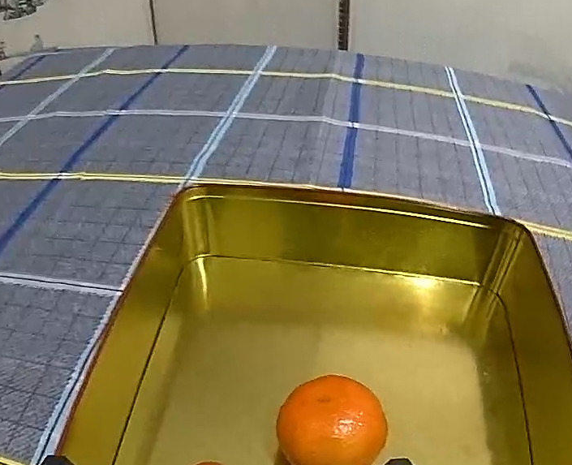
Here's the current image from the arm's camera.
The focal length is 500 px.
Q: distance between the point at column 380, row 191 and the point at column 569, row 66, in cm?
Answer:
Close to 72.8cm.
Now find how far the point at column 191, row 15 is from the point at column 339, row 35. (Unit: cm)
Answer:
It comes to 35.5cm.
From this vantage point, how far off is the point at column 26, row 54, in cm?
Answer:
About 116.7cm from the camera.
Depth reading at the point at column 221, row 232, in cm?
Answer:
25.8cm.
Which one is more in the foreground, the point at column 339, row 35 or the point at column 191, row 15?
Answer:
The point at column 339, row 35, by the look of it.
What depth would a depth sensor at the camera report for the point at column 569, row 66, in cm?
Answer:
That's 79.7cm.
